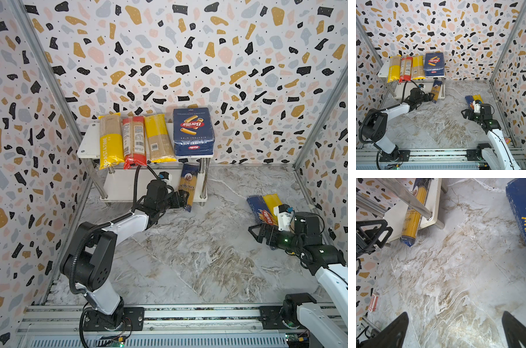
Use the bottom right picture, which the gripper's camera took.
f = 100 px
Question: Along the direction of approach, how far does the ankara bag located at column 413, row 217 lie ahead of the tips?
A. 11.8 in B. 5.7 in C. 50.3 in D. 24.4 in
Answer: A

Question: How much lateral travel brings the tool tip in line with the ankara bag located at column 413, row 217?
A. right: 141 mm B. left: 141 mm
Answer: B

